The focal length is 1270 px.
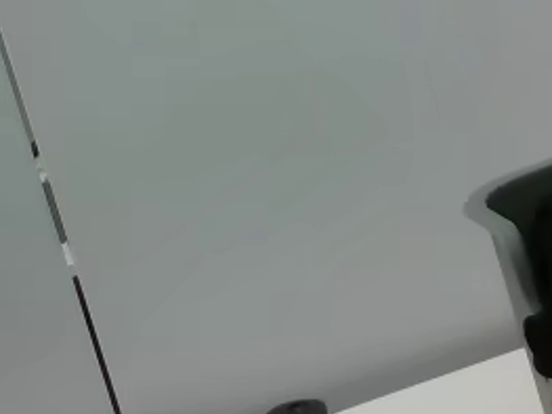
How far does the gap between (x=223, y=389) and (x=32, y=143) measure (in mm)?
211

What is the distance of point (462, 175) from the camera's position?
870 mm

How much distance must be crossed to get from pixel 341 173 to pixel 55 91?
19.7cm

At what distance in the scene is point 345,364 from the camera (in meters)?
0.878

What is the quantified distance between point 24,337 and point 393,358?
250mm

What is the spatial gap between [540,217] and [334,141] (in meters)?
0.349

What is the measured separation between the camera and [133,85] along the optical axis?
805 millimetres

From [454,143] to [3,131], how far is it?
0.983ft

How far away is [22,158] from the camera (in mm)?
795

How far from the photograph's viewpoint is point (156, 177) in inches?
32.31

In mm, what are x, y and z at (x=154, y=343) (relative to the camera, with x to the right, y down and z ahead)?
(-80, 90, 844)

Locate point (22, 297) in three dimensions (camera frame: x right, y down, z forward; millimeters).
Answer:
(-163, 59, 814)

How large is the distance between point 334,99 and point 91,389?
24.9 centimetres

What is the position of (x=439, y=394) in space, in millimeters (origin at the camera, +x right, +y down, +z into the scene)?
(103, 118, 840)

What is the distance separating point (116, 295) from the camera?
83.0 cm

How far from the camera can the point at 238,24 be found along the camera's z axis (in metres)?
0.815

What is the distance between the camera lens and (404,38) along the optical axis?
0.843 meters

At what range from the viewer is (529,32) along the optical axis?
862mm
